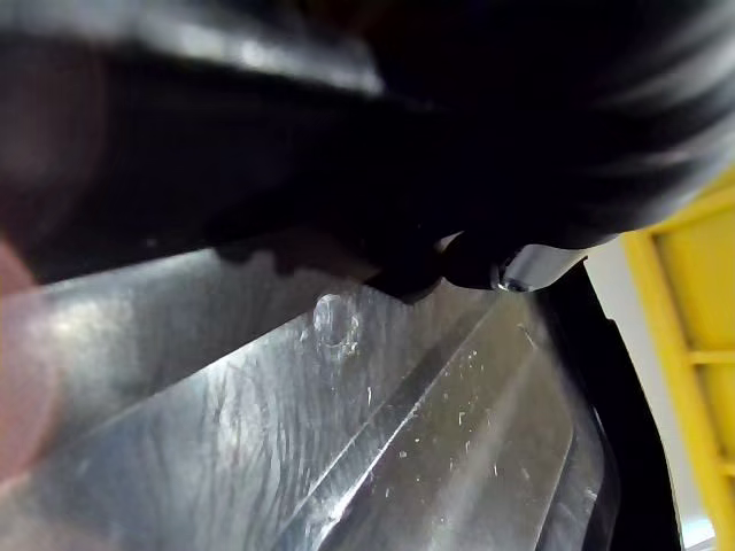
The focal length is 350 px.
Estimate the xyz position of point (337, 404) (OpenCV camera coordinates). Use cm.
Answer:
(-0.8, 2.5, 7.5)

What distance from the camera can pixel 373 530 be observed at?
0.256ft

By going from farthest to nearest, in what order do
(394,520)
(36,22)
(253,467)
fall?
(394,520), (253,467), (36,22)

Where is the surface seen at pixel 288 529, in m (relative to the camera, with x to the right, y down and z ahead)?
(-0.016, 0.045, 0.065)

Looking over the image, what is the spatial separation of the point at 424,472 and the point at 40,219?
9.2 centimetres

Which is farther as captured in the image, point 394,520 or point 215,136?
point 394,520

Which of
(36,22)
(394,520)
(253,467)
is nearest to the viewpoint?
(36,22)

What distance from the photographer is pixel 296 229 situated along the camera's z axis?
7.8 centimetres

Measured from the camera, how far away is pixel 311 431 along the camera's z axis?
0.070 metres

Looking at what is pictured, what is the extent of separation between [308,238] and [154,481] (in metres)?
0.052

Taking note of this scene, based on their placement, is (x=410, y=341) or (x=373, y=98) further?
(x=410, y=341)

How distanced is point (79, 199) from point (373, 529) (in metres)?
0.083

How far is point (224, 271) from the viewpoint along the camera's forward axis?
65mm

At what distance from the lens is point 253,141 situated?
0.185 ft

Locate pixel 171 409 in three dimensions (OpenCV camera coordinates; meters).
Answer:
(-0.032, 0.019, 0.055)

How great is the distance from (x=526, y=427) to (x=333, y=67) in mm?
131

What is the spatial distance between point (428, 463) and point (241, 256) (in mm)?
71

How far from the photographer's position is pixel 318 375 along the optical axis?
0.073m

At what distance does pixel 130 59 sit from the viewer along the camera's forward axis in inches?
1.65

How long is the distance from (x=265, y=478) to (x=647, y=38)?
86mm

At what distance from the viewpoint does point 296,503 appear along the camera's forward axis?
0.067 metres

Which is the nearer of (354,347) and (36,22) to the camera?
(36,22)

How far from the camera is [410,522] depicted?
0.284 ft
